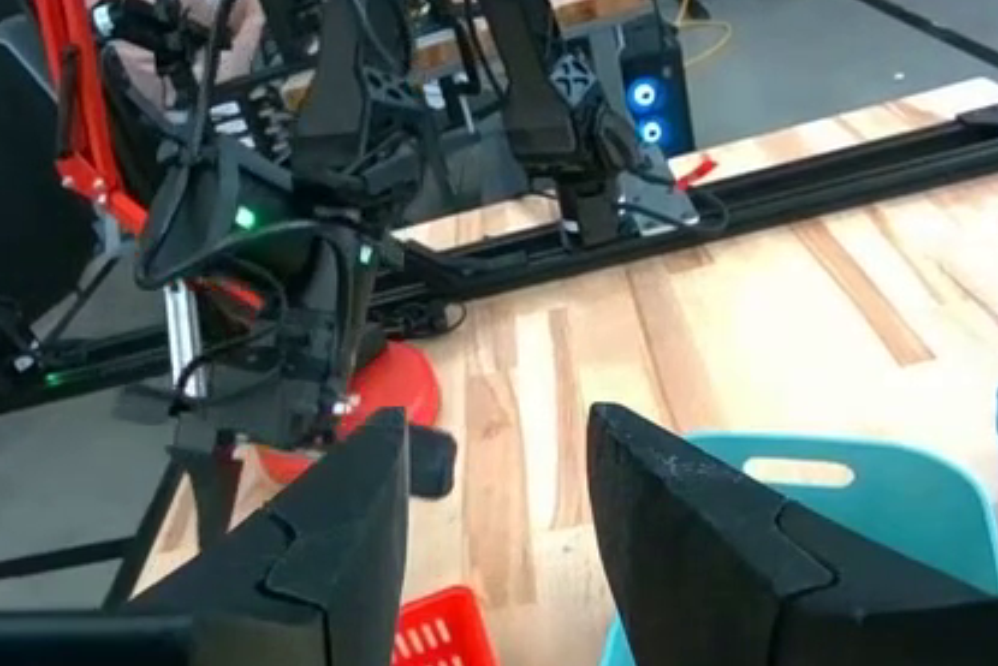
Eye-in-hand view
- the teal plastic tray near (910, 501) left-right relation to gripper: Right
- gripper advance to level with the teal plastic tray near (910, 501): 19.7cm
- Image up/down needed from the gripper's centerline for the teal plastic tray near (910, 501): Down
